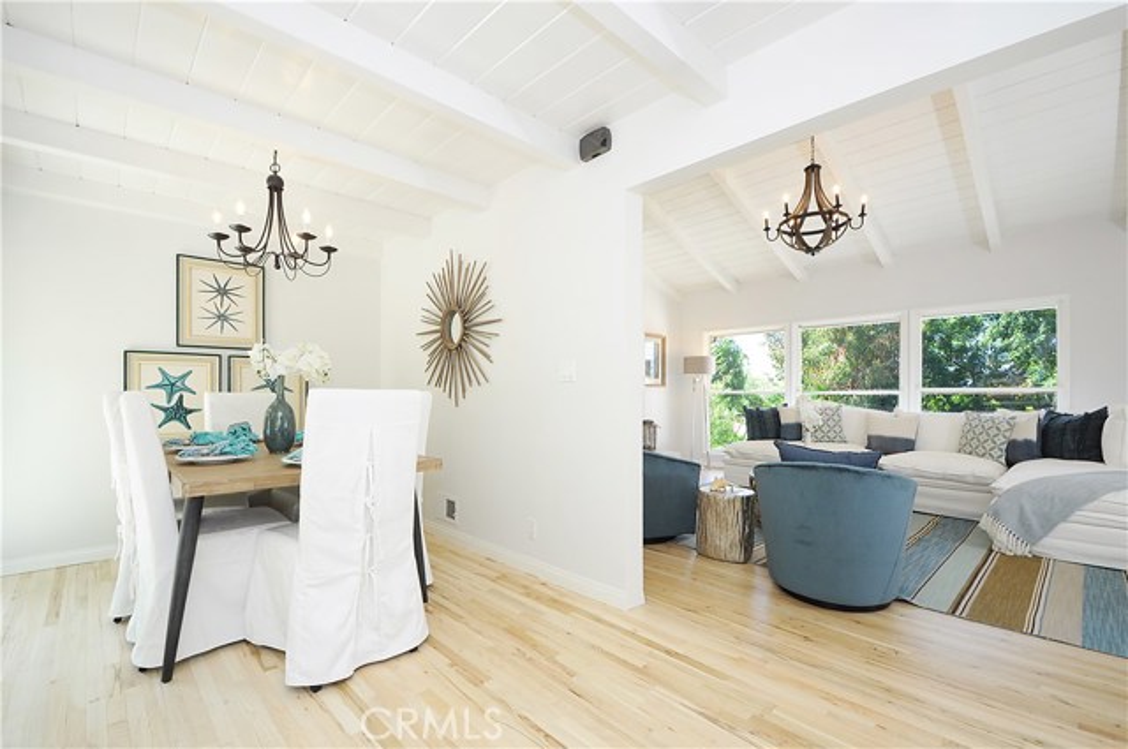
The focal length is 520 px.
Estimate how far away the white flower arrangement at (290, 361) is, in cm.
251.4
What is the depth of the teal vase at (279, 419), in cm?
256.2
